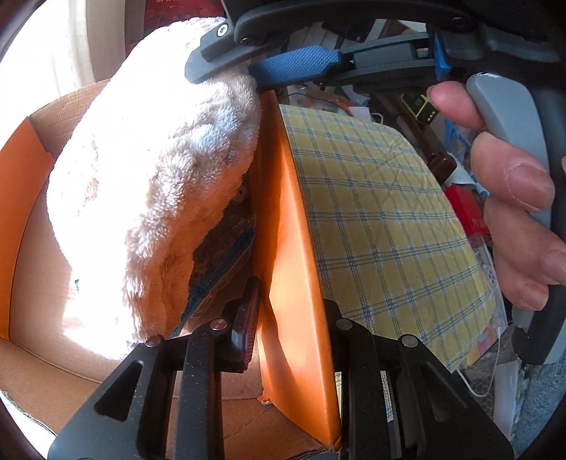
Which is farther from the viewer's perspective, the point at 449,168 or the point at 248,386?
the point at 449,168

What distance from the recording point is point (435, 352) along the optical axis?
0.15 meters

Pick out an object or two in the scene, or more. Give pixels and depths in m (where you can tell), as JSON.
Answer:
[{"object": "orange cardboard box", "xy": [21, 212]}, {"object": "yellow checked quilt", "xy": [382, 226], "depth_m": 0.218}, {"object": "fluffy cream slipper", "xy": [152, 198], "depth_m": 0.065}]

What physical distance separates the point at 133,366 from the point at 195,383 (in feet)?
0.08

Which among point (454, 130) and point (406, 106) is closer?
point (406, 106)

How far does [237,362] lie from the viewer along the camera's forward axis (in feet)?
0.21

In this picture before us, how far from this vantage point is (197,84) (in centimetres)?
8.1

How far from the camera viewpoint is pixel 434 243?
0.23 metres

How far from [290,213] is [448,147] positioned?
3.421ft

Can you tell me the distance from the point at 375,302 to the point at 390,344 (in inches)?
4.50

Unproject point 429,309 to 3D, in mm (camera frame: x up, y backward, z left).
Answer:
(-86, -176, -156)

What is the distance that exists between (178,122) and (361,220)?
19.1 cm

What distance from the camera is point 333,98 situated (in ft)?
2.15

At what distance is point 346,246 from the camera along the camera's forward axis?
0.19 meters

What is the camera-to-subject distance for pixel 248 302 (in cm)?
9.1

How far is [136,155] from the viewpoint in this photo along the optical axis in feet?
0.24

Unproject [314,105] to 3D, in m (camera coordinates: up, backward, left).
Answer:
(0.396, -0.622, -0.110)

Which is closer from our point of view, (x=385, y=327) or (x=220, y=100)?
(x=220, y=100)
